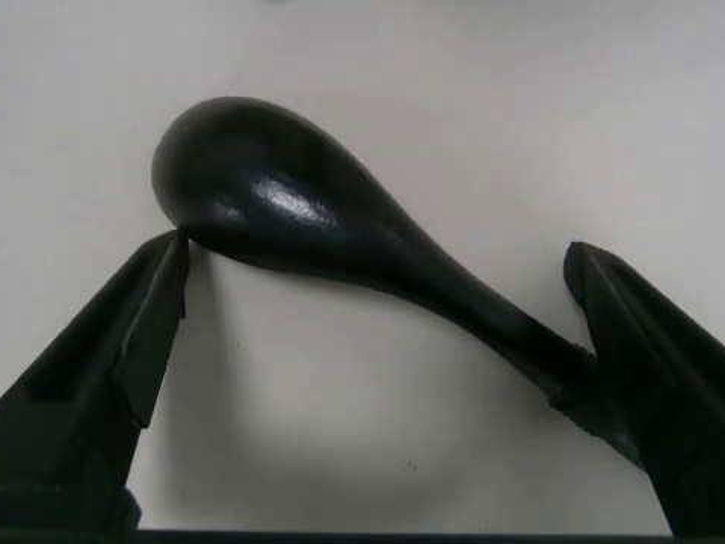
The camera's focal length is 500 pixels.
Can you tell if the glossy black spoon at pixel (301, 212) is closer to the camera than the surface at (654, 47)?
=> yes
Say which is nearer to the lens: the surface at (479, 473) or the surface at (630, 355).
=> the surface at (630, 355)
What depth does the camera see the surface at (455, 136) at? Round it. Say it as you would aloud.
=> seventeen centimetres
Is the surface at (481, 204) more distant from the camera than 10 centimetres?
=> yes
